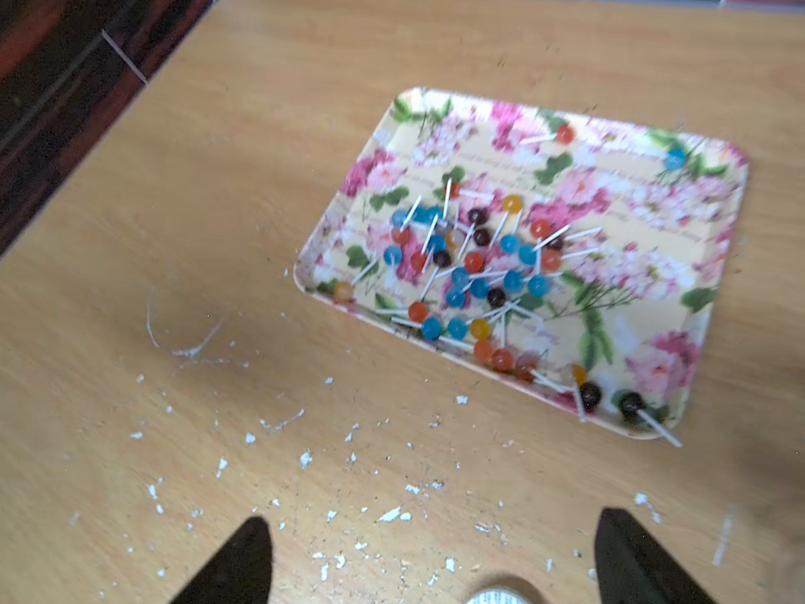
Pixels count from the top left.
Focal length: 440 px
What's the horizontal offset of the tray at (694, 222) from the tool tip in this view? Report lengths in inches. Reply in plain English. The side-to-side move that centers the gripper on the tray at (694, 222) is 7.2 inches to the right.
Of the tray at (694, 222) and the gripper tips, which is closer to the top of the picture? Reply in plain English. The tray at (694, 222) is closer to the top edge than the gripper tips.
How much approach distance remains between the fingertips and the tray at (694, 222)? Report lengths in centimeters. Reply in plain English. The remaining forward travel before the fingers are even with the tray at (694, 222) is 23.2 centimeters.
